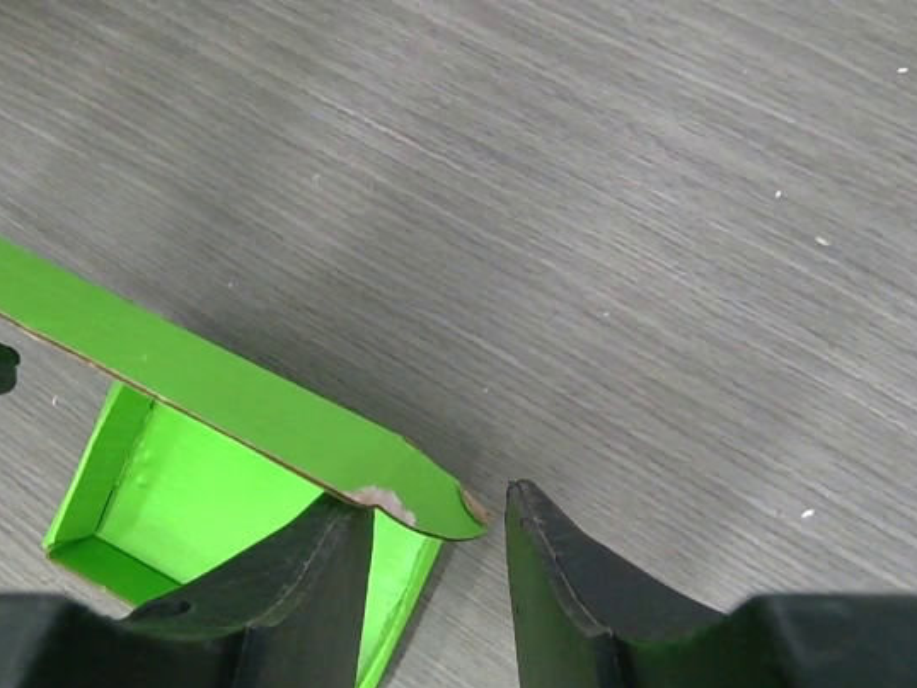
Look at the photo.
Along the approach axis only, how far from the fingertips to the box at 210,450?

The box at 210,450 is 65 mm ahead.

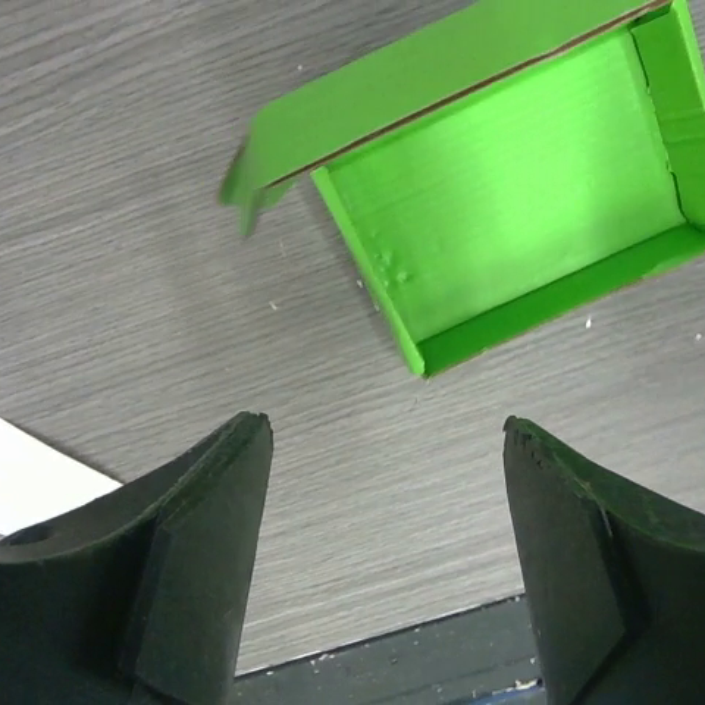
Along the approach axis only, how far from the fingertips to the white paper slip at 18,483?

The white paper slip at 18,483 is 32 mm ahead.

